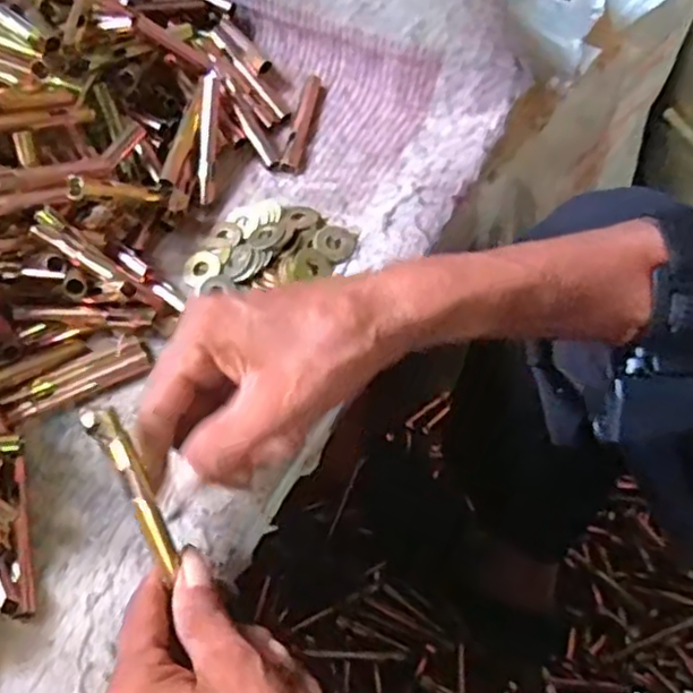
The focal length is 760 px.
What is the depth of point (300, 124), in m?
0.51
